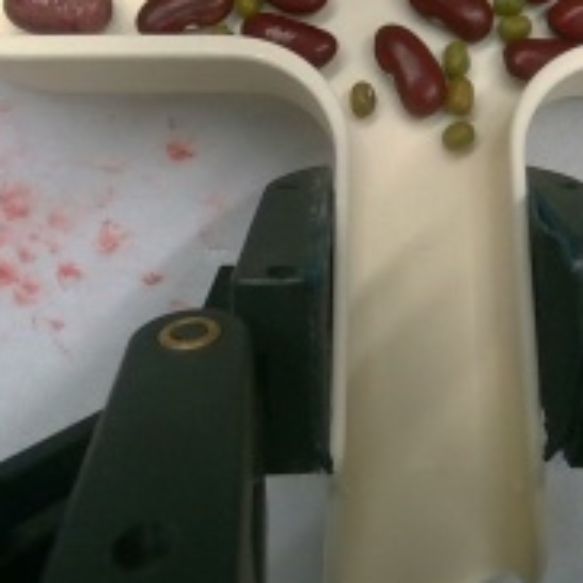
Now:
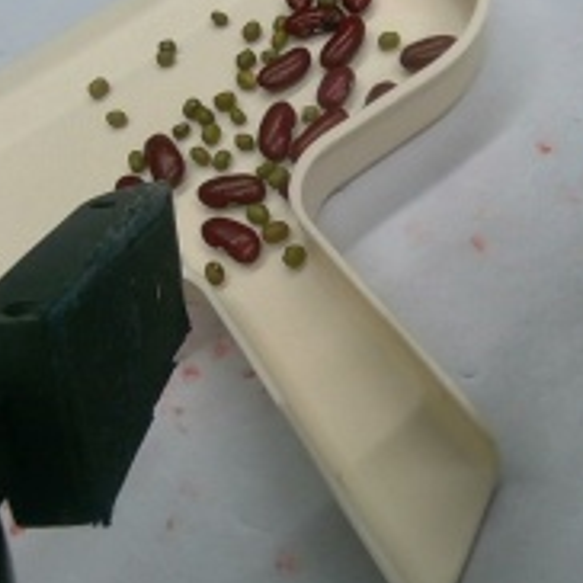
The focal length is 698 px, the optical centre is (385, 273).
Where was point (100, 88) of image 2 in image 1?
out of view
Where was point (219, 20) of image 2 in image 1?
out of view
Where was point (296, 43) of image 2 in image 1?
out of view
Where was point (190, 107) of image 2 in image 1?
out of view
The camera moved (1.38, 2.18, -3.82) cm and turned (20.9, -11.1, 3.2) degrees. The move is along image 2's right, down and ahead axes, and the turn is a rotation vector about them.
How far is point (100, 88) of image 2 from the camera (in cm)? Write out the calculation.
In image 1: out of view, so can't triangulate
Depth by eye ≈ 18.8 cm
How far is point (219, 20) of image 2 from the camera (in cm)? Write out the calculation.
In image 1: out of view, so can't triangulate
Depth by eye ≈ 19.3 cm
